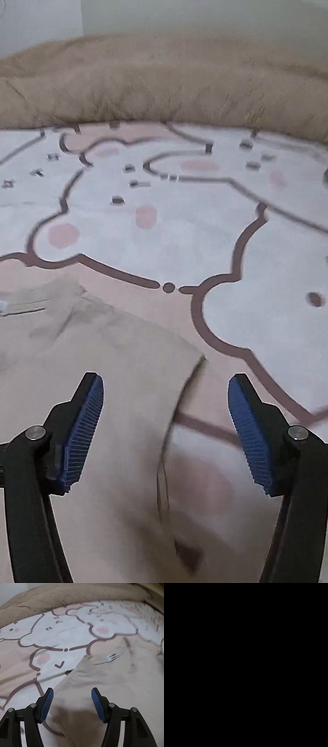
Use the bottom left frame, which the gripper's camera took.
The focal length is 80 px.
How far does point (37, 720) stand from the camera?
0.054 m

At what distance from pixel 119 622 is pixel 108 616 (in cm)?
7.2

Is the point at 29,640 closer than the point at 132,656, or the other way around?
the point at 132,656

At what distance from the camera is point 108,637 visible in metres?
0.262

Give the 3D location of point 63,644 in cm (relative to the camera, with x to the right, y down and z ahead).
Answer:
(-5.6, -6.6, 24.8)

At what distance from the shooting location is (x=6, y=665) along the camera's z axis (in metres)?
0.180

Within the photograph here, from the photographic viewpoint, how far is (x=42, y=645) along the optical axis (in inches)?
9.76

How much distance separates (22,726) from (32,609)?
0.563m

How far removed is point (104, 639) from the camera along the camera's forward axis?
256 millimetres

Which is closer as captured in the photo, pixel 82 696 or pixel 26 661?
pixel 82 696

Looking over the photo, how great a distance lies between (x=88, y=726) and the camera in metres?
0.132

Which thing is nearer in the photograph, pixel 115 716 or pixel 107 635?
pixel 115 716

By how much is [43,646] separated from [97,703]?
0.788 feet

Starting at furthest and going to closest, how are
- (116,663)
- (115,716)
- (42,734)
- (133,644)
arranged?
(133,644), (116,663), (42,734), (115,716)

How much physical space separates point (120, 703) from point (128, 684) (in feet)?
0.168

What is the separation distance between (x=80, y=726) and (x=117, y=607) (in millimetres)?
678

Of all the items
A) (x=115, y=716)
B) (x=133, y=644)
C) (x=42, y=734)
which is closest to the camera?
(x=115, y=716)

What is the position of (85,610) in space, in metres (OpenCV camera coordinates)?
(0.030, -0.313, 0.392)

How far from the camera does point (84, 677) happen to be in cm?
19.2

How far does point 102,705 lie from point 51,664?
176 mm

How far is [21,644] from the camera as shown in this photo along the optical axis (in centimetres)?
24.0

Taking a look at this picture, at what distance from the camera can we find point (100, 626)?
0.295m

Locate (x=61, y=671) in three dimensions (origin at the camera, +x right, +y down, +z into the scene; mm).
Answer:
(-53, 17, 200)
